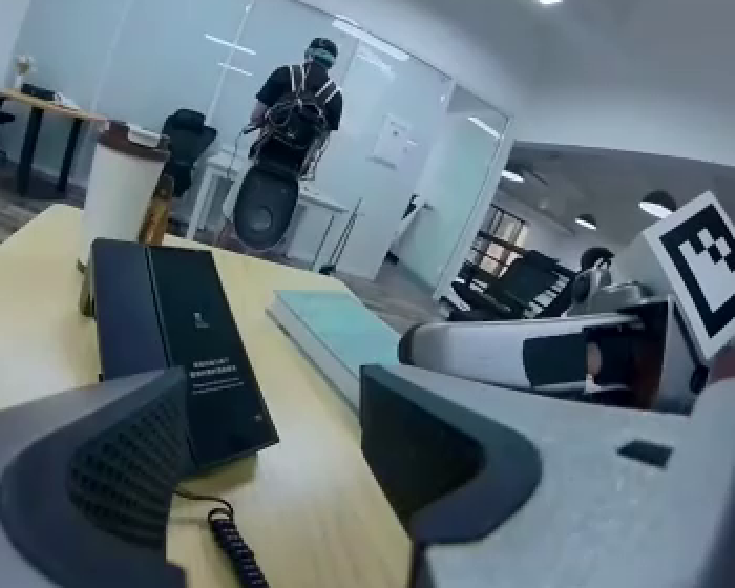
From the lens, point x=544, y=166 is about 5.0 m away.
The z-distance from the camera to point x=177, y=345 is 0.2 m.
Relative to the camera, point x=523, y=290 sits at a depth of 3.0 m.
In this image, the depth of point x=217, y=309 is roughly 0.3 m.
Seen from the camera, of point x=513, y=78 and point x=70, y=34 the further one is point x=513, y=78.
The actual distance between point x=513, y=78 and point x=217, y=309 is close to 4.3 m.
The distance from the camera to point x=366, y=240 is 3.4 m.
